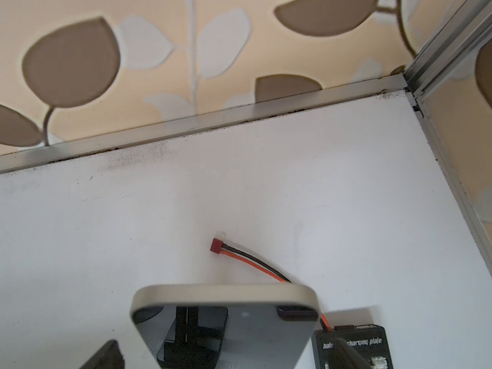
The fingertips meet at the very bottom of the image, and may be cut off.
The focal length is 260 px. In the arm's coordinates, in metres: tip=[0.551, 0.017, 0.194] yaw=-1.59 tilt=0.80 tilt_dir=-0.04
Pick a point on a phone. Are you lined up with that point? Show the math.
Phone: at (223, 302)
Going straight down, the gripper lands at: (222, 347)
Error right in the picture ≈ 0.000 m
Error up in the picture ≈ 0.017 m
Picture right, in the arm's axes = (cos(yaw), sin(yaw)) = (cos(-1.59), sin(-1.59)) = (-0.019, -1.000)
Picture up, in the arm's axes = (-sin(yaw), cos(yaw)) = (1.000, -0.019)
Move = error right · picture right + error up · picture up = 0.000 · (-0.019, -1.000) + 0.017 · (1.000, -0.019) = (0.017, 0.000) m
Goal = tip + move = (0.551, 0.017) + (0.017, 0.000) = (0.568, 0.017) m
Distance to move = √(0.017² + 0.000²) = 0.017 m
Lined up (within 0.02 m)? 0.017 < 0.02, so yes
